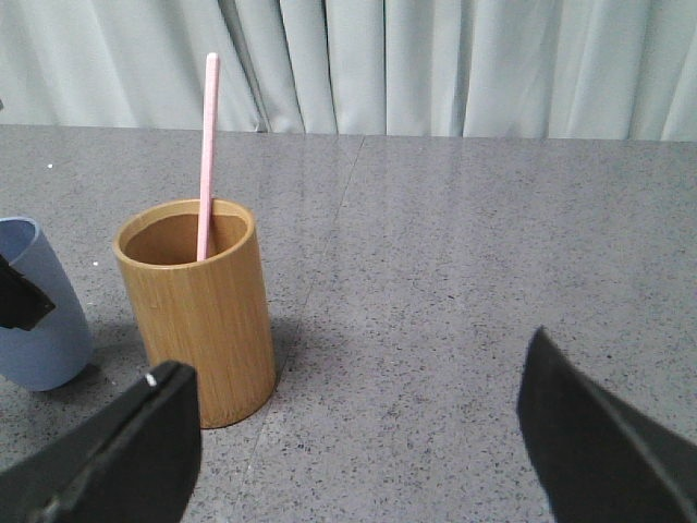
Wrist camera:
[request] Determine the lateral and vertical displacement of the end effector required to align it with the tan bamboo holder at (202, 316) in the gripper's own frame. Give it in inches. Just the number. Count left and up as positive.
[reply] [3.4, -2.9]
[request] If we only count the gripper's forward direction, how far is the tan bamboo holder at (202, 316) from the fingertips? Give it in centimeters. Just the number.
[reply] 17.5
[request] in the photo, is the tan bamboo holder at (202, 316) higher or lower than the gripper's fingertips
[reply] higher
